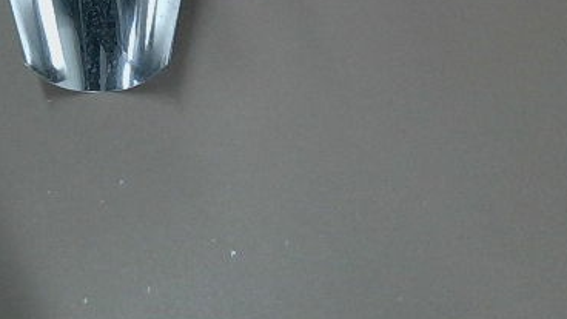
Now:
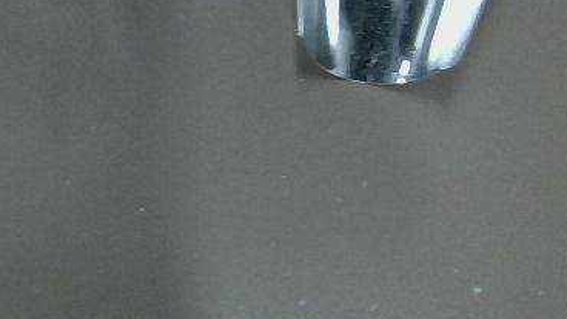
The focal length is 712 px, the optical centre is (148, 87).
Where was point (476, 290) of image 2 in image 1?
[233, 253]
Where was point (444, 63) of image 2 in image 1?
[165, 60]
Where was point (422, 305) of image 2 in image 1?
[196, 278]
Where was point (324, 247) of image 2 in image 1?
[100, 246]
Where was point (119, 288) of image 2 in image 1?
out of view
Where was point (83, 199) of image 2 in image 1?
out of view
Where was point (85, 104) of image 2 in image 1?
out of view
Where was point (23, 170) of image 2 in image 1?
out of view
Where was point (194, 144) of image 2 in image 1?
out of view
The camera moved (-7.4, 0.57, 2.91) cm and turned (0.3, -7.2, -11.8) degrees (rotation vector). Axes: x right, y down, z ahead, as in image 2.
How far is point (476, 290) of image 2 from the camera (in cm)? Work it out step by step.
In image 1: (233, 253)
Lens distortion: small
With the camera's turn undone = (233, 253) rotated by (-0.3, 7.2, 11.8) degrees = (288, 284)
Shift in x = 288 - 476 = -188 px
Pixels from centre = 288 - 148 = 140 px
Depth = (focal length * move right - pixels from centre * move ahead) / shift = (712 * (-7.4) - 140 * 2.91) / (-188) = (-5268.8 - 407.4) / (-188) = -5676.2 / (-188) = 30.2 cm
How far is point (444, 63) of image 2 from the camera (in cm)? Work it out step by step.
In image 1: (165, 60)
Lens distortion: small
With the camera's turn undone = (165, 60) rotated by (-0.3, 7.2, 11.8) degrees = (259, 77)
Shift in x = 259 - 444 = -185 px
Pixels from centre = 259 - 148 = 111 px
Depth = (focal length * move right - pixels from centre * move ahead) / shift = (712 * (-7.4) - 111 * 2.91) / (-185) = (-5268.8 - 323.01) / (-185) = -5591.81 / (-185) = 30.2 cm
